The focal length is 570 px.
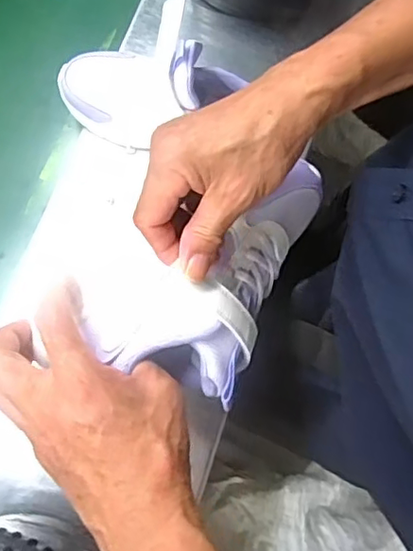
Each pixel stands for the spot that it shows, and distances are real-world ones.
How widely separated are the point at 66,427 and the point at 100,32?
19.01 inches

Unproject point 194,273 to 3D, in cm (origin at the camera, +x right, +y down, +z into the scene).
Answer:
(-0.8, -0.3, 34.8)

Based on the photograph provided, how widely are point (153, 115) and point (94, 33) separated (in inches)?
6.20

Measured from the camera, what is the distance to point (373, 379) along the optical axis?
386 mm

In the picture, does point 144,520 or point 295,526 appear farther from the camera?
point 295,526

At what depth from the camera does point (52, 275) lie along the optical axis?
1.891 ft

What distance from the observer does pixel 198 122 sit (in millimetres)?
318

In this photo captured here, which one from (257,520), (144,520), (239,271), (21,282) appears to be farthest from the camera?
(257,520)

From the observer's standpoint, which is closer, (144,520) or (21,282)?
(144,520)

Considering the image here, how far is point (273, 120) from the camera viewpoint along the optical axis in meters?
0.313

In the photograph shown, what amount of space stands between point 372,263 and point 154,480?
0.178 m

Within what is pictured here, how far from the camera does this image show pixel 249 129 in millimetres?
312

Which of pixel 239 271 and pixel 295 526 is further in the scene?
pixel 295 526

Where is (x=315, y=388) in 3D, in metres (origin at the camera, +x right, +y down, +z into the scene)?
(0.089, 0.089, 0.512)

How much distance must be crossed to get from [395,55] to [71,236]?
1.231 ft

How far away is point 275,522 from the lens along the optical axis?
2.538 ft

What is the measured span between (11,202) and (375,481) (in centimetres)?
42.3

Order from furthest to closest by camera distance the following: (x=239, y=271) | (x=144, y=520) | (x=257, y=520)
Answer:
(x=257, y=520) → (x=239, y=271) → (x=144, y=520)

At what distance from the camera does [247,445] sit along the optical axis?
0.862 meters

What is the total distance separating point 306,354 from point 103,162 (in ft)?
0.915

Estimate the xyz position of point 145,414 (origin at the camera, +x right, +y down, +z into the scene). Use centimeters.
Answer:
(-3.5, 7.3, 33.7)

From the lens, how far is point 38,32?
2.035ft

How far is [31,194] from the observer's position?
0.605 metres
